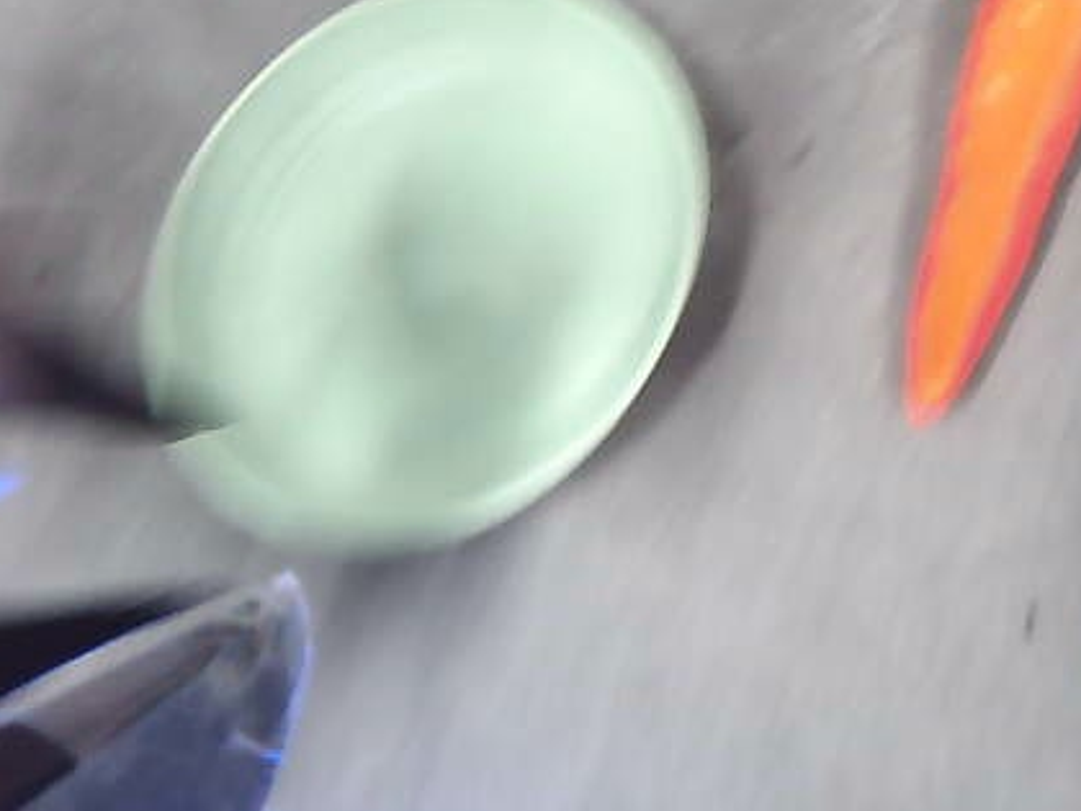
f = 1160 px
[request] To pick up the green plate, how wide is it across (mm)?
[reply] 227mm.
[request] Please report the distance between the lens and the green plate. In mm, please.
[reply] 412mm.
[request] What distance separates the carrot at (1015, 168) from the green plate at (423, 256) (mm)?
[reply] 205mm.
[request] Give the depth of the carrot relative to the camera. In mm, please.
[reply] 339mm.
